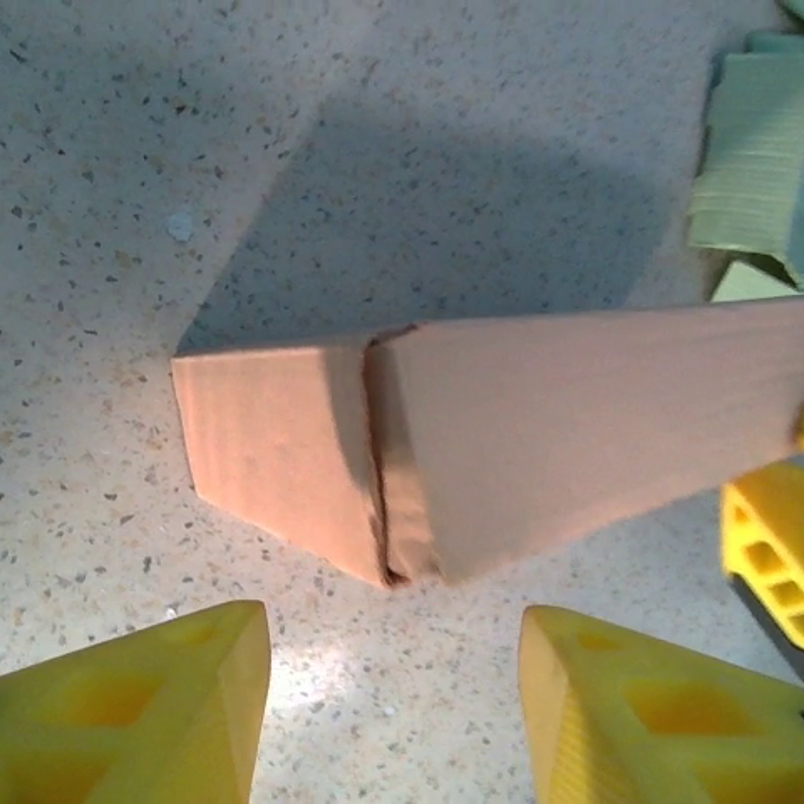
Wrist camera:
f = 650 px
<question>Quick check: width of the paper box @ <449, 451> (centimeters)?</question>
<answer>4.0</answer>
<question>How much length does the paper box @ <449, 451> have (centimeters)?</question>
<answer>16.1</answer>
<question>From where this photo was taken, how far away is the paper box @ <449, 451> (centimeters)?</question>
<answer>10.1</answer>
